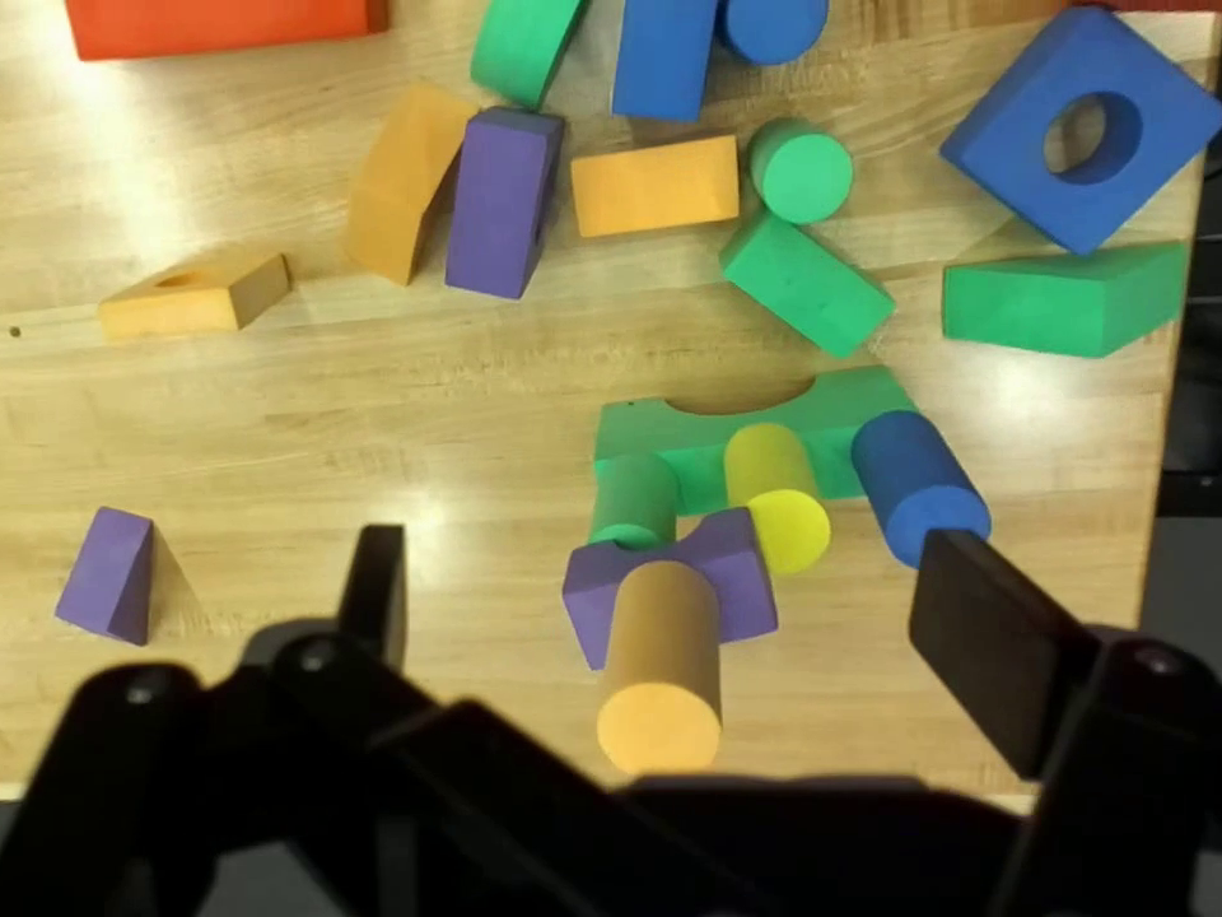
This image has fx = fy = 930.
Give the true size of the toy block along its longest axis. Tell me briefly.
around 7.6 cm

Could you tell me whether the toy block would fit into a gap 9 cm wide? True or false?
true

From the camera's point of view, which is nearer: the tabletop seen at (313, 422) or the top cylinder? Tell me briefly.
It's the top cylinder.

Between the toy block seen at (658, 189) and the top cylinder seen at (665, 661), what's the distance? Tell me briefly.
I get 23.9 cm.

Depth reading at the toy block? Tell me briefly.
Somewhere near 43.2 cm.

